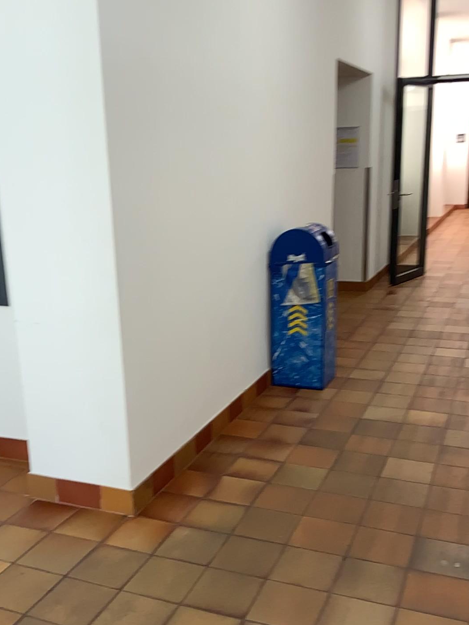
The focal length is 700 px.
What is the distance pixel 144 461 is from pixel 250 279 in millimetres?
1522

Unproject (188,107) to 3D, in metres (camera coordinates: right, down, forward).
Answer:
(-0.22, -0.98, 3.39)

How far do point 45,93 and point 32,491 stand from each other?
183 cm

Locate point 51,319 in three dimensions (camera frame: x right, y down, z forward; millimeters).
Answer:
(-812, 30, 3125)

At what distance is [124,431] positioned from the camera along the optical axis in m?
3.07

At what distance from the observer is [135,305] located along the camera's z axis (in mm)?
3055

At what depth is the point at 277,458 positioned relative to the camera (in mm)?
3689

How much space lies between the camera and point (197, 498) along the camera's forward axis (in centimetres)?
327

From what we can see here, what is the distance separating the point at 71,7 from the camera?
2747 mm

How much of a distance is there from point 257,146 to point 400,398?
5.98ft

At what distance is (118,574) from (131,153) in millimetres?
1698

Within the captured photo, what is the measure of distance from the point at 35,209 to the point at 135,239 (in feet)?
1.45

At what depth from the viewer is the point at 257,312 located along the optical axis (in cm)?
452

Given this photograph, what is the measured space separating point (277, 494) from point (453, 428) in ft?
4.19

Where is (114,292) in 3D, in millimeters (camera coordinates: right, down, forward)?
(-500, -83, 2944)

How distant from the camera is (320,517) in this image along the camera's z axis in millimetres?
3091

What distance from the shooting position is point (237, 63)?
12.9 ft

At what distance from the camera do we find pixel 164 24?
3126 mm
